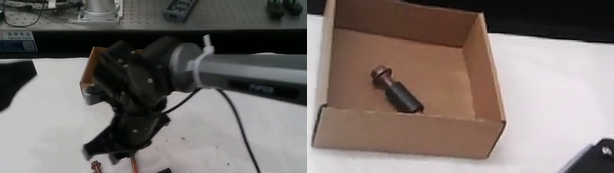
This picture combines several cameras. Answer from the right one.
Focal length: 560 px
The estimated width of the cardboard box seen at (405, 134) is 15.4 centimetres.
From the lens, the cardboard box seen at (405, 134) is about 46.7 centimetres away.
